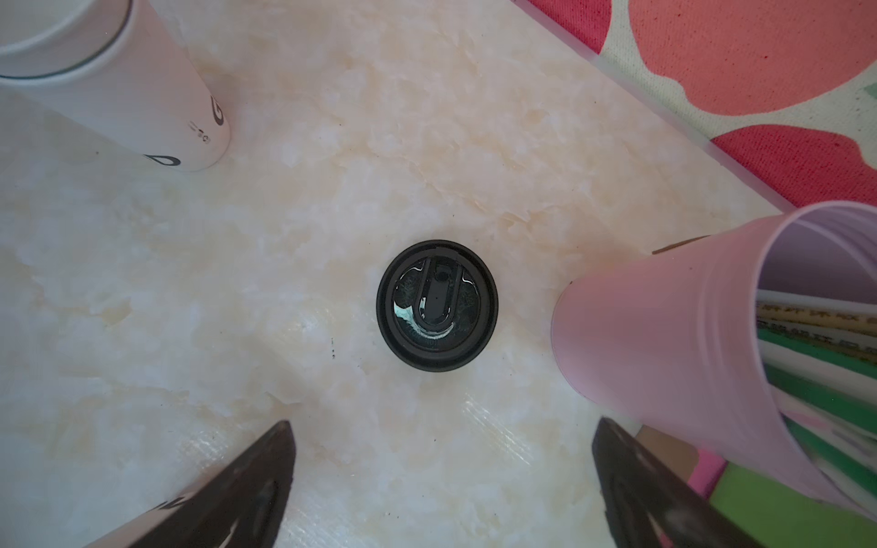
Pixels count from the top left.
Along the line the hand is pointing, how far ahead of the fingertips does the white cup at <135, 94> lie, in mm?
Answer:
124 mm in the pointing direction.
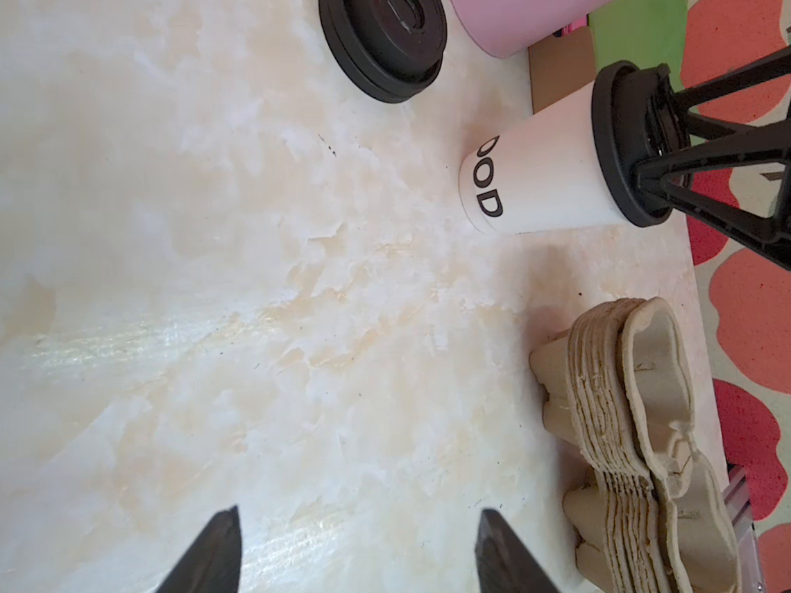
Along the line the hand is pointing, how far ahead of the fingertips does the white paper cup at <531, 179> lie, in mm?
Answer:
213 mm in the pointing direction.
